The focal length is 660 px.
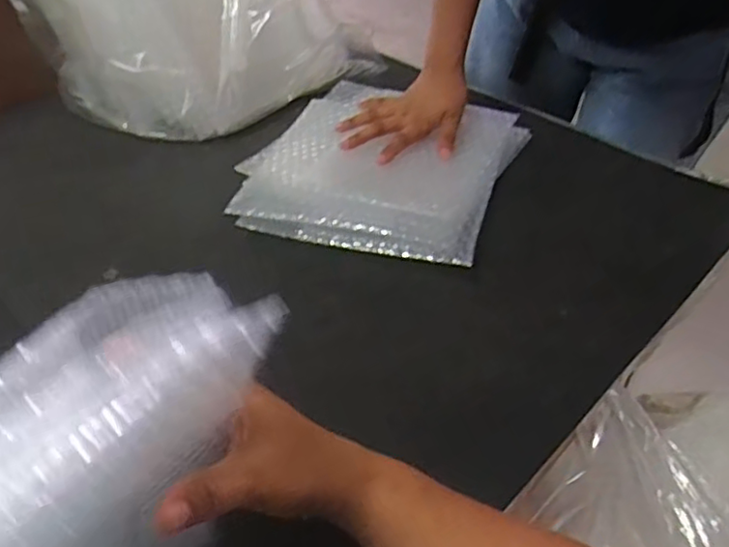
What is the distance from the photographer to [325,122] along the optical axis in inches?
30.91

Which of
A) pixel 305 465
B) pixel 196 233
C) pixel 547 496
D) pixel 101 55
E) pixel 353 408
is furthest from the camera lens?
pixel 101 55

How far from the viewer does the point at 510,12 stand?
0.848m

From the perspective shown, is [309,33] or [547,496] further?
[309,33]

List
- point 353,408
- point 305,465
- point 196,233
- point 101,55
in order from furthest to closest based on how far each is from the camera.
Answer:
point 101,55
point 196,233
point 353,408
point 305,465

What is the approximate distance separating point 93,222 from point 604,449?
1.781ft

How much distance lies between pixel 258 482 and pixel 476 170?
471mm

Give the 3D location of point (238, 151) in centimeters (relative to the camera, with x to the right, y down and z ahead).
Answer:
(-14.5, -14.1, 76.5)

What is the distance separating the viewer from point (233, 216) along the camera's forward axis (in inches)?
26.50

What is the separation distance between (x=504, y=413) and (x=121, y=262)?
1.292 ft

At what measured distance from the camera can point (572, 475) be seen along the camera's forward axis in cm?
52.9

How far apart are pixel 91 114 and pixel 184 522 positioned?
2.292 ft

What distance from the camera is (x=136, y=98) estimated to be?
31.40 inches

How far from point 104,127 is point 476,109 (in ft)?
1.504

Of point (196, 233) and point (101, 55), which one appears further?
point (101, 55)

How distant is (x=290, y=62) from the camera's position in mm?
849

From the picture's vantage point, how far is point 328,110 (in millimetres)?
808

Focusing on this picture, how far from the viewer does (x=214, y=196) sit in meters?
0.706

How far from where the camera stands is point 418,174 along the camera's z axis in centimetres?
69.8

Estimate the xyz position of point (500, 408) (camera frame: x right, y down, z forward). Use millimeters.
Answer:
(110, 109, 536)

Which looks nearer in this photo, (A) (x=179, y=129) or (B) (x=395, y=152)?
(B) (x=395, y=152)

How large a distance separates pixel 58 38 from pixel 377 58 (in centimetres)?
41.5

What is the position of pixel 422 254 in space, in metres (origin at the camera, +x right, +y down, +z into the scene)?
(0.054, -0.018, 0.620)
